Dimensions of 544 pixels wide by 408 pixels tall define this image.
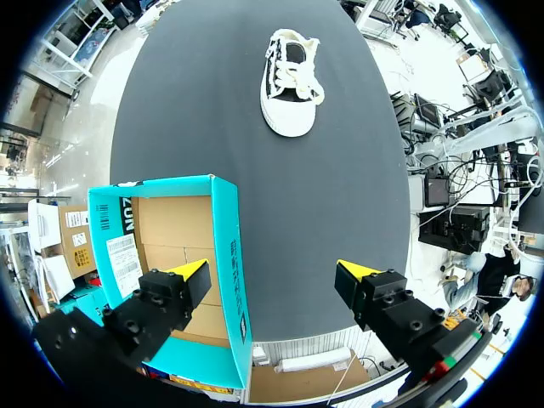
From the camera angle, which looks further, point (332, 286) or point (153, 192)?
point (332, 286)

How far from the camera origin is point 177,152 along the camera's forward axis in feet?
1.010

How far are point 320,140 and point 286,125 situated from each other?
74 mm

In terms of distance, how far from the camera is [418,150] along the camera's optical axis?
0.922 meters

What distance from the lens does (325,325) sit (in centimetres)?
32.3

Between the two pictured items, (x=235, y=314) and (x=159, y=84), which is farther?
(x=159, y=84)

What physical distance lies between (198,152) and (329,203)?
261mm

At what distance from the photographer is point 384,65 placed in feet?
3.598

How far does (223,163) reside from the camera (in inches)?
12.23

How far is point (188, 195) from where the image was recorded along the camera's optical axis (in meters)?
0.277

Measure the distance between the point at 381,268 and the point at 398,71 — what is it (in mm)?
1904

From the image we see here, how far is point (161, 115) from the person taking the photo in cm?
30.5

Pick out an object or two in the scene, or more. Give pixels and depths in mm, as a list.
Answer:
- teal shoebox [228, 255]: 210 mm
- shoe [291, 82]: 241 mm

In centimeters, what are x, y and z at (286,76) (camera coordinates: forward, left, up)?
(23.7, -2.1, 19.6)

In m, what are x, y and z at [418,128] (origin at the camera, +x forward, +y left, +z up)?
(0.838, -0.966, 0.477)

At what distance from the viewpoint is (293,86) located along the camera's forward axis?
245mm

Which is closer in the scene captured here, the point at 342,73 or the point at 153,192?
the point at 153,192

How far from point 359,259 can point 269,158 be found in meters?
0.268
